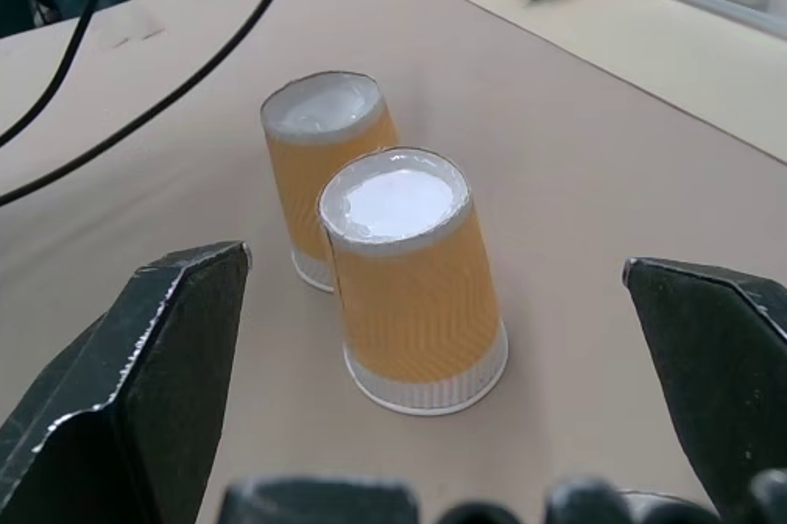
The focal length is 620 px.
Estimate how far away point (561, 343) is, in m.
0.26
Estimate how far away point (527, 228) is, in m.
0.31
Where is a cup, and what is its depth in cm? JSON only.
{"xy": [424, 331], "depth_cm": 21.3}
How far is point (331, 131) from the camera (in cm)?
24.9
